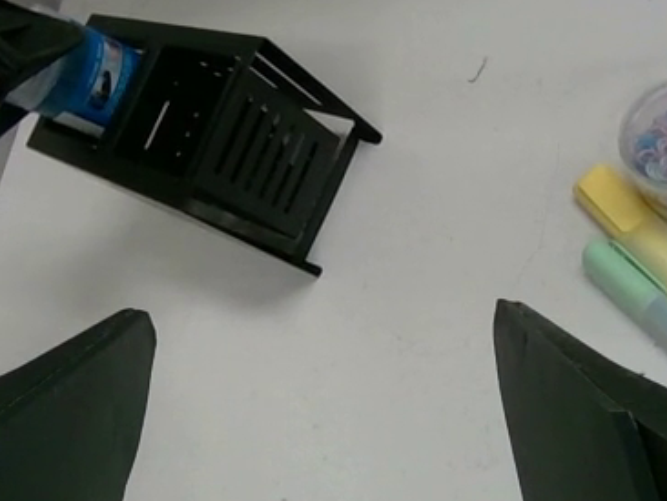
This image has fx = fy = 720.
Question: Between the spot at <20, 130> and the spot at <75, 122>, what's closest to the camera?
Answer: spot at <75, 122>

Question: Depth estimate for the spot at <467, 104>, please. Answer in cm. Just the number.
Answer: 46.1

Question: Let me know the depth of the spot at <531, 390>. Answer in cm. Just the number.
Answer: 12.1

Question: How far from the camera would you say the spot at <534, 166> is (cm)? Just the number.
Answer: 41.9

